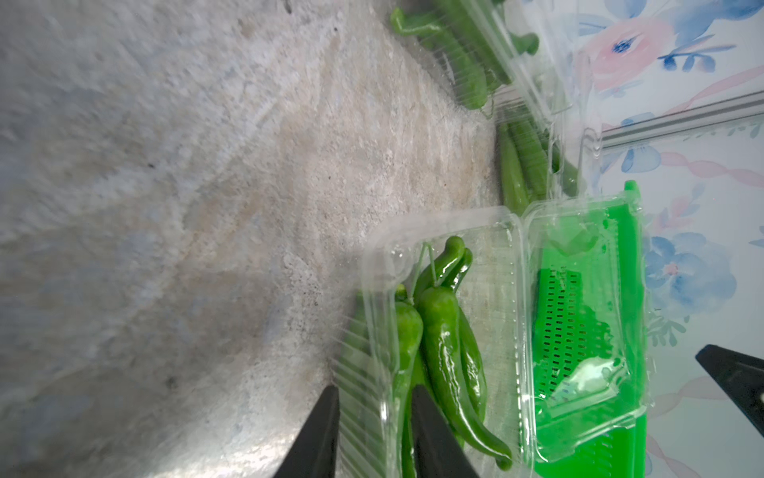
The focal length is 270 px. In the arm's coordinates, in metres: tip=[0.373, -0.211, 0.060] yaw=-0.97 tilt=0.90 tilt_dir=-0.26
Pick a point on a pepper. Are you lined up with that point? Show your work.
Pepper: pixel (439, 304)
Spot straight below the gripper: (311, 361)
Offset right in the image ≈ 0.048 m
Offset up in the image ≈ 0.024 m
Image right, in the arm's axes = (cos(yaw), sin(yaw)) = (cos(-0.97), sin(-0.97)) = (0.565, -0.825)
Image up, in the arm's axes = (-sin(yaw), cos(yaw)) = (0.825, 0.565)
Move = offset right × image right + offset up × image up = 0.048 × (0.565, -0.825) + 0.024 × (0.825, 0.565) = (0.047, -0.026) m
New position = tip + move = (0.373, -0.211) + (0.047, -0.026) = (0.420, -0.237) m
Distance to move = √(0.047² + (-0.026)²) = 0.054 m
Lined up (within 0.02 m)? 0.054 ≥ 0.02, so no
